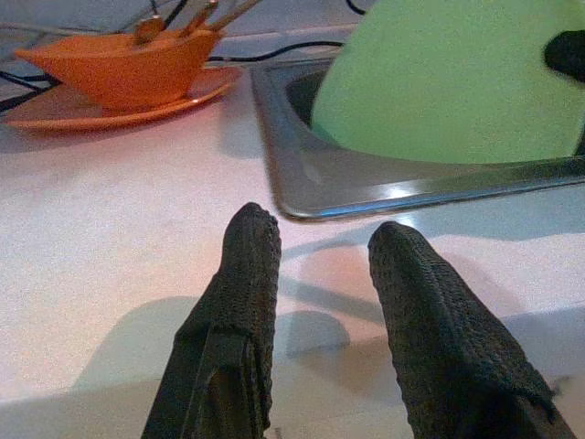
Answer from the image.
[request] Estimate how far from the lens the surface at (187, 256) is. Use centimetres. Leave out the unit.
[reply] 15.9
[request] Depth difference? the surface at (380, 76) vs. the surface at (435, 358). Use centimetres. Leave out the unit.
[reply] 17.2
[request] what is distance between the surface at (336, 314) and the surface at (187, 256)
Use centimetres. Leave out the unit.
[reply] 7.1
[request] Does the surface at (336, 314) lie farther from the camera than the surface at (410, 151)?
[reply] No
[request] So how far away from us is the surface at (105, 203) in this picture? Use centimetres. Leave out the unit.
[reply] 20.5
